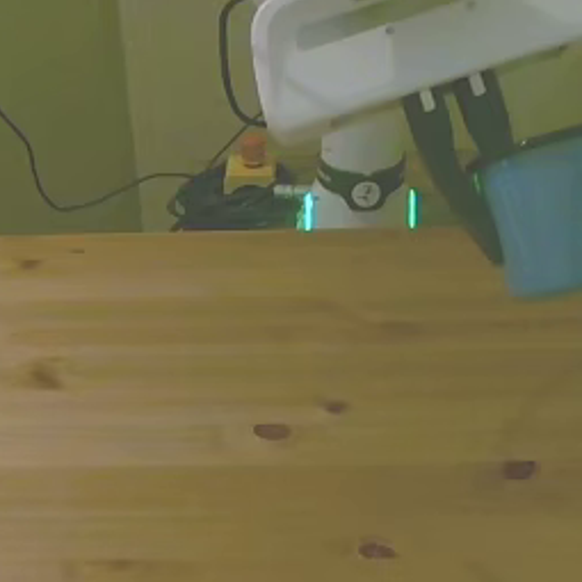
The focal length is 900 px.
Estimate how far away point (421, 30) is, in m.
0.479
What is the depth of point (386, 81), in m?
0.481
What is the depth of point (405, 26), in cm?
48.0
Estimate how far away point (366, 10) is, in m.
0.487
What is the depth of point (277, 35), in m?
0.489
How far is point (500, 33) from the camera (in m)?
0.473
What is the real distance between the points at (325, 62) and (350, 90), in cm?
2.0
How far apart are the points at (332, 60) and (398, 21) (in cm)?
4.1
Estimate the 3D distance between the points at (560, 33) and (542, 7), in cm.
2.5
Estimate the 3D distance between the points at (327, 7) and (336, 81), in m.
0.043
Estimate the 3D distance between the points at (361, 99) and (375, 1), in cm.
5.3
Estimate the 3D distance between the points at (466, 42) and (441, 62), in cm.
1.6
